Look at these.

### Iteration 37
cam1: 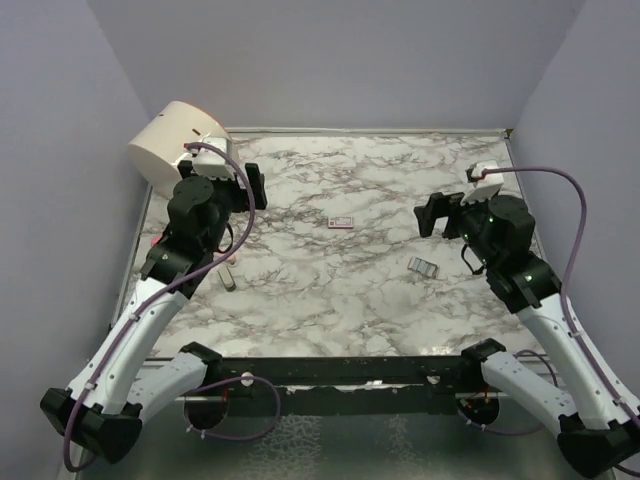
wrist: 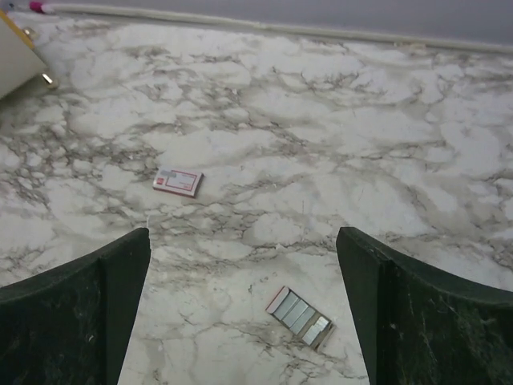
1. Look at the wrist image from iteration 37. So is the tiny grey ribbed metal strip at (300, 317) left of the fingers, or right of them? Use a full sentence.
For alignment with the tiny grey ribbed metal strip at (300, 317), the direction of travel is right.
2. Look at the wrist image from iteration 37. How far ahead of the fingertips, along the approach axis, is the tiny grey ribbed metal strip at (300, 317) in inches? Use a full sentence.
Ignoring sideways offset, the tiny grey ribbed metal strip at (300, 317) is ahead of the fingertips along the approach axis by 1.8in.

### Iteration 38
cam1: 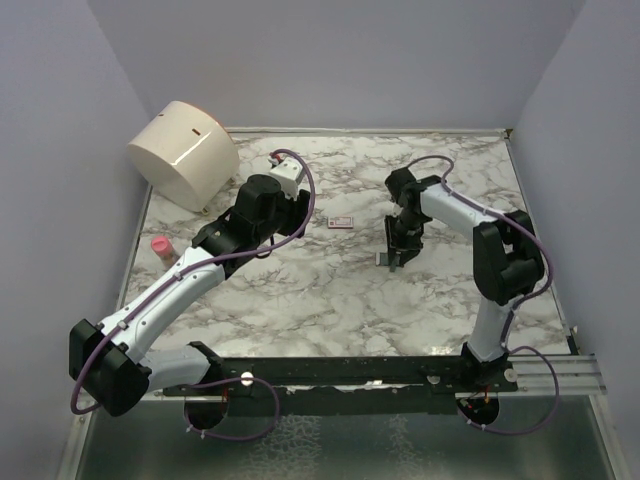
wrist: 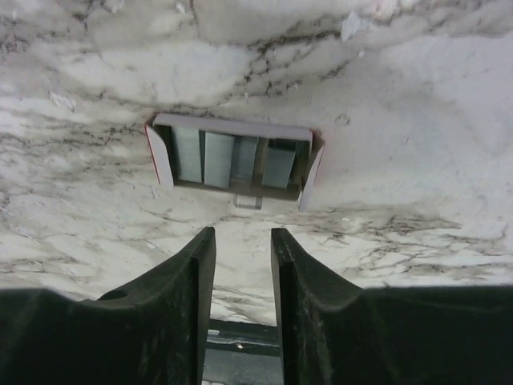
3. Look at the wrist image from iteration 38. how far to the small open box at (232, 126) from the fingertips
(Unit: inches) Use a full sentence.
The Euclidean distance from the gripper fingertips to the small open box at (232, 126) is 2.0in.
